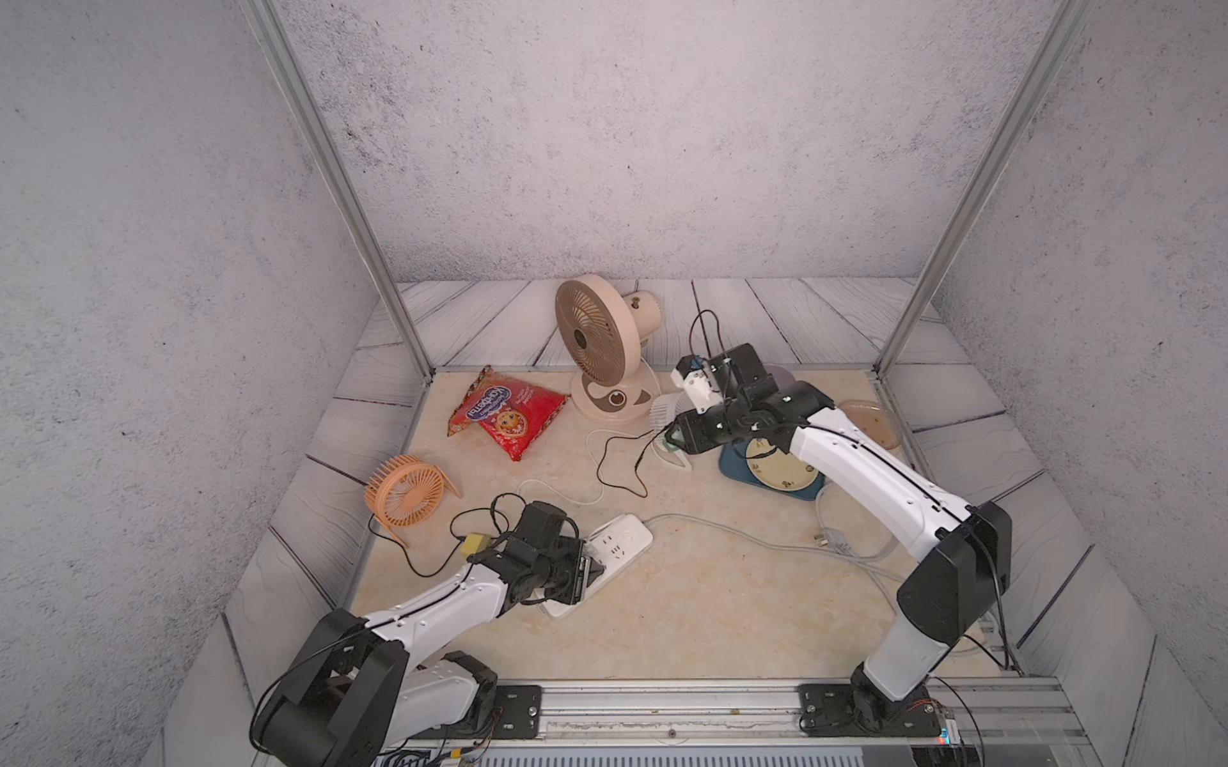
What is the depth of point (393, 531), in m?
0.941
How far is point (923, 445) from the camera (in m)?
1.116
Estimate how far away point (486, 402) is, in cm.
106.5
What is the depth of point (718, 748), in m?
0.726
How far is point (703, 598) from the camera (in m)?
0.864
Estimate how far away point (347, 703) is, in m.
0.415
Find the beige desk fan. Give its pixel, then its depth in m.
(604, 330), 0.926 m
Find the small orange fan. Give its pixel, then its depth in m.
(403, 491), 0.895 m
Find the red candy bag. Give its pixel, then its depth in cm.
(515, 412), 106.3 cm
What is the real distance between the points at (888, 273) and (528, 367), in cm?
88.4
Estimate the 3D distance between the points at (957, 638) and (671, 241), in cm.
81.8
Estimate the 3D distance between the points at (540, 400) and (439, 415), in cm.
25.5
